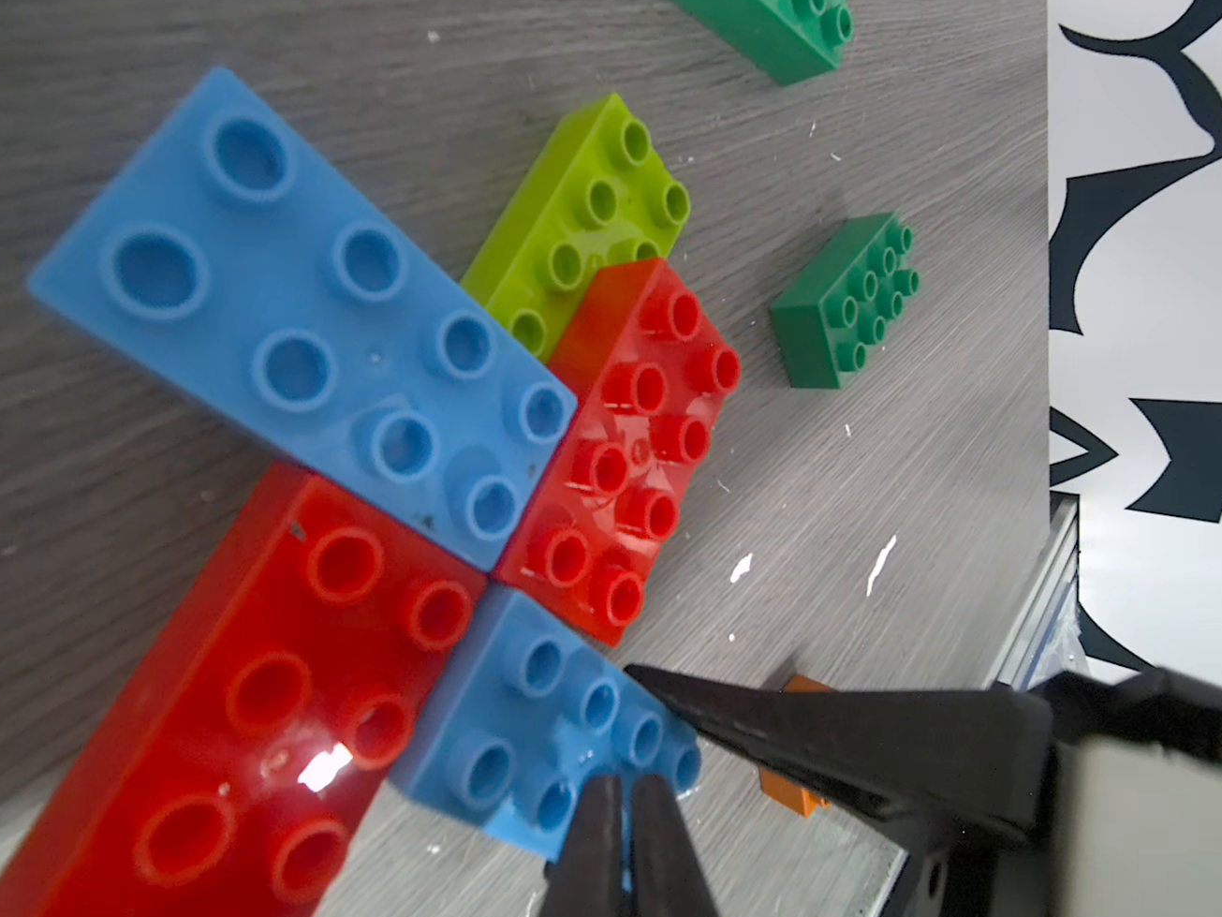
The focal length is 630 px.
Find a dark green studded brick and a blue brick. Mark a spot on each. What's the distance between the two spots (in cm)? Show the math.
Dark green studded brick: pixel (839, 307), depth ≈ 20.5 cm
Blue brick: pixel (234, 268), depth ≈ 7.1 cm
Offset in the image plane ≈ 11.9 cm
Depth offset = 20.5 - 7.1 = 13.4 cm
Distance = √(offset in the image plane² + depth offset²) = √(11.9² + 13.4²) = 17.9 cm
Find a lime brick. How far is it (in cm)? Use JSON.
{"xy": [602, 206], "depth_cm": 12.2}
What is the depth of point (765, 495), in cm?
22.5
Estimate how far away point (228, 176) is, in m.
0.07
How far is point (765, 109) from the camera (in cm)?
20.2
